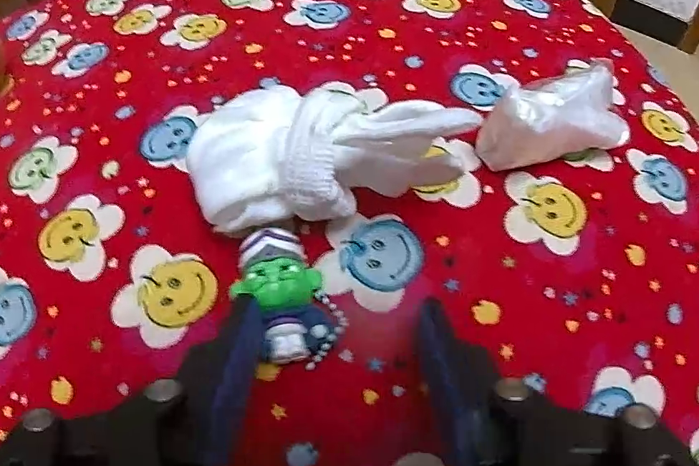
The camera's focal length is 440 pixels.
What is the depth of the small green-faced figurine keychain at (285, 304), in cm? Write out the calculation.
Real span ≈ 4.4 cm
Edge pixels: (248, 236), (317, 362)
Apparent span = √((317 − 248)² + (362 − 236)²) = 144 px
Depth = focal length × real span ÷ apparent span = 440 × 4.4 ÷ 144 = 13.4 cm
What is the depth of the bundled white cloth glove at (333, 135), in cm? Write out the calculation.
Real span ≈ 4.0 cm
Edge pixels: (327, 88), (344, 215)
Apparent span = √((344 − 327)² + (215 − 88)²) = 128 px
Depth = focal length × real span ÷ apparent span = 440 × 4.0 ÷ 128 = 13.8 cm
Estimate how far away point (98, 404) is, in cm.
11.3
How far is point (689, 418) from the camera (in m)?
0.11
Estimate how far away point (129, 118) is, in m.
0.19
